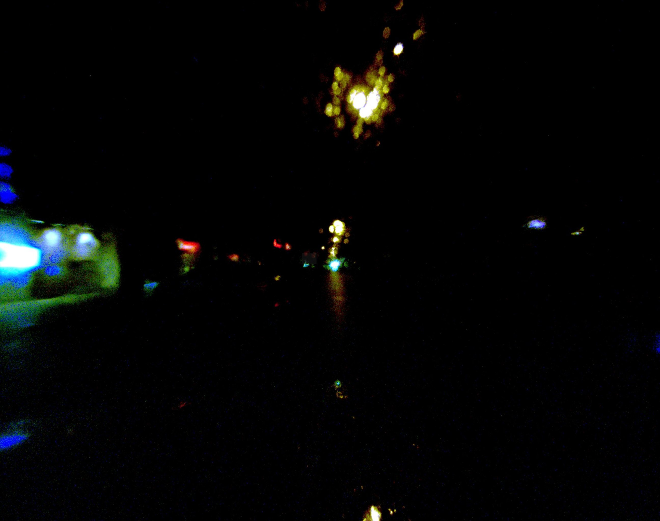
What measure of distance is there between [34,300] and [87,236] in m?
2.96

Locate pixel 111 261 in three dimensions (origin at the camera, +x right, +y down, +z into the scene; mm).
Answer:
(-10076, -49, 10638)

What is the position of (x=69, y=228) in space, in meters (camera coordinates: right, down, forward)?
(-10.14, -1.35, 8.97)

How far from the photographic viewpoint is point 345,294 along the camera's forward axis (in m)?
11.9

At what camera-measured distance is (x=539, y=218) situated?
10.2 metres

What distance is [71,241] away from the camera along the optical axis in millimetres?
9378

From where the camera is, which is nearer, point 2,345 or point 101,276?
point 2,345

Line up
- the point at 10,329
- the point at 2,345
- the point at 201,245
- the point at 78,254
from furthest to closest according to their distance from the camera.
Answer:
the point at 201,245 → the point at 78,254 → the point at 10,329 → the point at 2,345

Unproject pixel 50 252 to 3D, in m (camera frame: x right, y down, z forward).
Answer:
(-10.56, -0.38, 8.70)

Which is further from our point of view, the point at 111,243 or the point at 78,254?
the point at 111,243

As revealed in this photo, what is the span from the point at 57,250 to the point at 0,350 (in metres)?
6.77

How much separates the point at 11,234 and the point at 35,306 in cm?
260

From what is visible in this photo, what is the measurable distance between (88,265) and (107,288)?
3.94 feet

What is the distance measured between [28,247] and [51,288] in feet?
5.31

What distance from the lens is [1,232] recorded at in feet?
25.4

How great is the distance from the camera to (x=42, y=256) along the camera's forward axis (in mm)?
8478

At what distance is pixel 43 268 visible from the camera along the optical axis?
27.9ft

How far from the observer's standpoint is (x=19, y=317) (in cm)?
644

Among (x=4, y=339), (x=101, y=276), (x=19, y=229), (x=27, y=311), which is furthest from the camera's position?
(x=101, y=276)

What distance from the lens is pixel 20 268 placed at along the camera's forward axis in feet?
26.4

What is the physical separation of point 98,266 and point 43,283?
203cm

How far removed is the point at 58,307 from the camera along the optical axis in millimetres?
7864

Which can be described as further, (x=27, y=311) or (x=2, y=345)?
(x=27, y=311)
